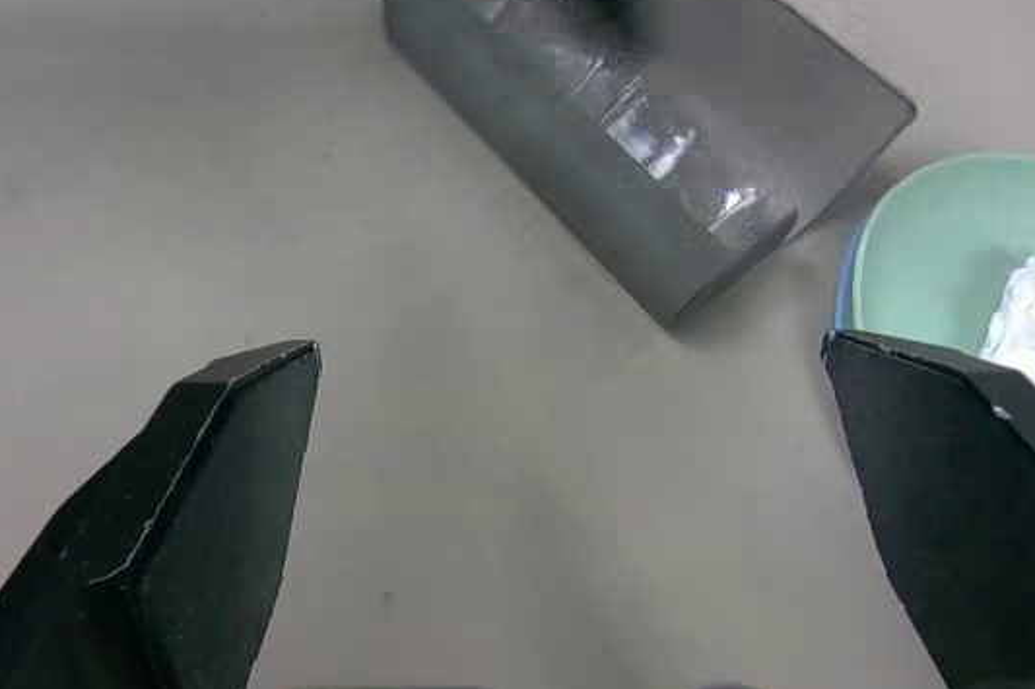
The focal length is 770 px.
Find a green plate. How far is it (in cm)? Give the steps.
Pixel: (944, 241)
Edges: (982, 154), (982, 344)
Apparent size = 344 - 154 = 190 px
True size ≈ 6.6 cm
Depth = focal length * true size / apparent size = 770 * 6.6 / 190 = 26.7 cm
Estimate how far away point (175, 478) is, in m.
0.065
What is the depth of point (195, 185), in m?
0.233
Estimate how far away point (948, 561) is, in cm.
7.5
